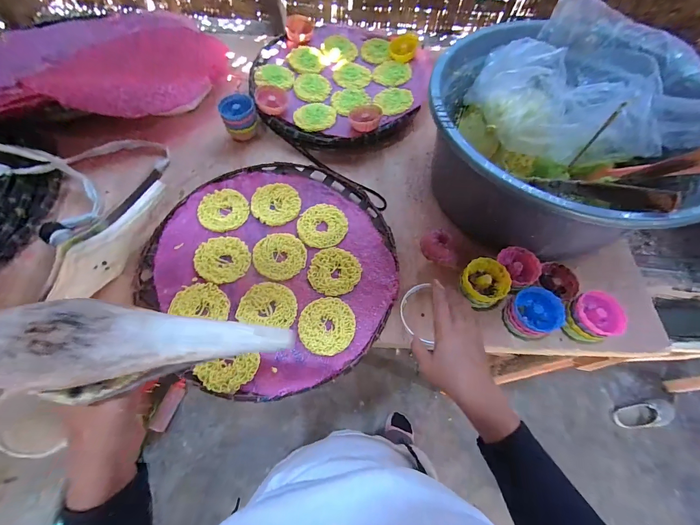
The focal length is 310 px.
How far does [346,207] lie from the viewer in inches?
20.50

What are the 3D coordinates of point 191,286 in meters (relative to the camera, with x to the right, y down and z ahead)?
(-0.230, 0.035, 0.447)

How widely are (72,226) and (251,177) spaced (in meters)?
0.28

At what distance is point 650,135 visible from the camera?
1.472 feet

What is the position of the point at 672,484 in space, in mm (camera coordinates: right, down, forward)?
(1176, 809, 1120)

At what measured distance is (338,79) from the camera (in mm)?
637

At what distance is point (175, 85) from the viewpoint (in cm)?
55.2

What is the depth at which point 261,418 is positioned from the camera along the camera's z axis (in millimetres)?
1220

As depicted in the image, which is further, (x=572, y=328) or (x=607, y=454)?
(x=607, y=454)

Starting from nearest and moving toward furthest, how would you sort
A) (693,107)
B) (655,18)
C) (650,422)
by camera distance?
(693,107)
(655,18)
(650,422)

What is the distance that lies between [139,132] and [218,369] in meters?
0.48

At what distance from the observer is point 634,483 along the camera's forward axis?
1.13 metres

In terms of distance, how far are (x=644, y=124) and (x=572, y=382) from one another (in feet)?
3.67

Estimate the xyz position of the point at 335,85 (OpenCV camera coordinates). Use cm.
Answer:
(-3.0, -36.1, 62.7)

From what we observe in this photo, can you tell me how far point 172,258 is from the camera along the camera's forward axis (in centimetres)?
46.5

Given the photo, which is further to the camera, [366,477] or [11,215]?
[11,215]

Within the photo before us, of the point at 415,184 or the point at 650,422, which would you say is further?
the point at 650,422

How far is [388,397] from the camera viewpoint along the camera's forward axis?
1221mm

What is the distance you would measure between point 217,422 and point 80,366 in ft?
3.88

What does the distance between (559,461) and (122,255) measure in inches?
61.28

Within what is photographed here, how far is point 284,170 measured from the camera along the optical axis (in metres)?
0.56

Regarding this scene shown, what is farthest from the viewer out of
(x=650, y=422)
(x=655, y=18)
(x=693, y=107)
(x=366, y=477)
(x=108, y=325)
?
(x=650, y=422)
